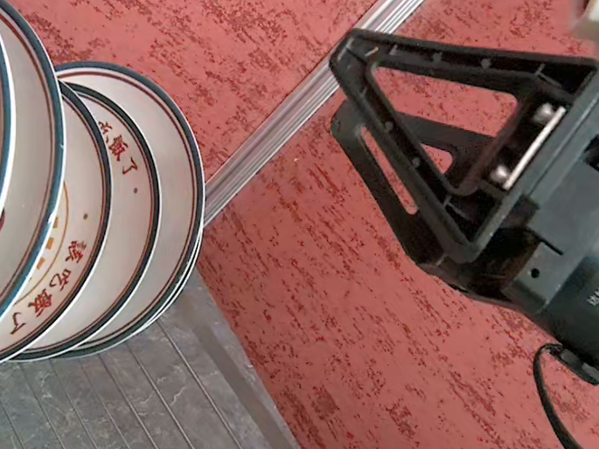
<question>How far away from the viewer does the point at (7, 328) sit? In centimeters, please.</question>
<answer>30.7 centimeters</answer>
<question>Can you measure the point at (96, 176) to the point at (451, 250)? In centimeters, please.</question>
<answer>22.2 centimeters</answer>
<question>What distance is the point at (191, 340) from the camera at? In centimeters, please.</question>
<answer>66.9 centimeters</answer>
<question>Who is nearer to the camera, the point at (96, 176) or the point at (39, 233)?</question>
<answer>The point at (39, 233)</answer>
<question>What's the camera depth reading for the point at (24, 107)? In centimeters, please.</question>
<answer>24.9 centimeters</answer>
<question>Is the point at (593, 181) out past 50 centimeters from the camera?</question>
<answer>Nope</answer>
